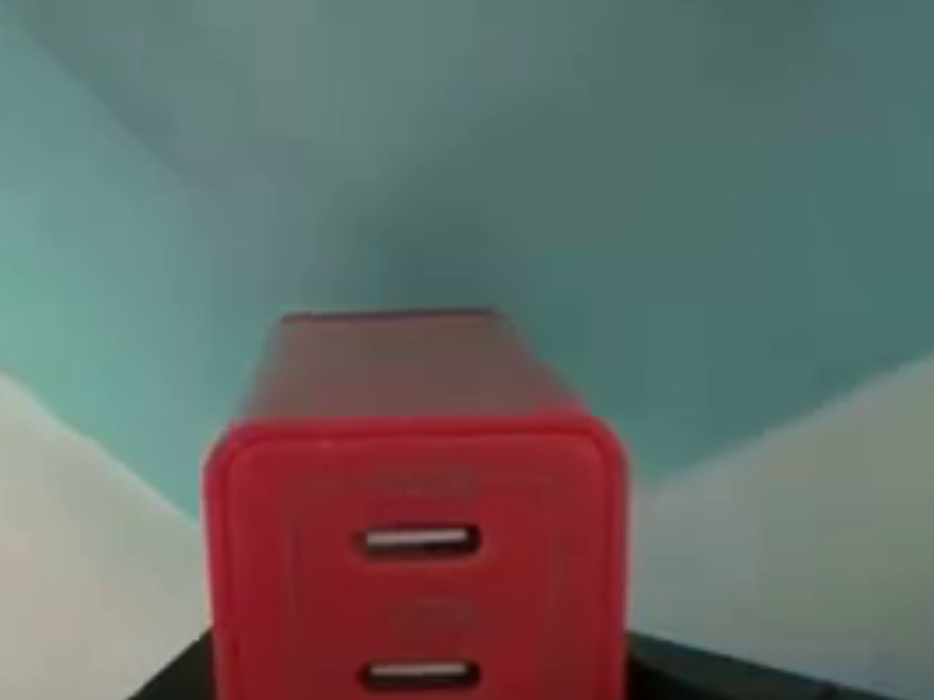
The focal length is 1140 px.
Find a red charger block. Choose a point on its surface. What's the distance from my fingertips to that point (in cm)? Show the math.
Where the fingertips would meet: at (418, 678), depth ≈ 10.9 cm
Red charger block: at (414, 645), depth ≈ 7.7 cm
Forward = object depth - fingertip depth = 7.7 - 10.9 = -3.2 cm
Right of the fingertips ≈ -0.3 cm
Down from the fingertips ≈ -0.8 cm
Straight-line distance = √(forward² + right² + down²) = √((-3.2)² + (-0.3)² + (-0.8)²) = 3.3 cm
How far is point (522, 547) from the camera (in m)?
0.076
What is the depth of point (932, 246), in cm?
11.0
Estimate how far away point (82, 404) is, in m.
0.155
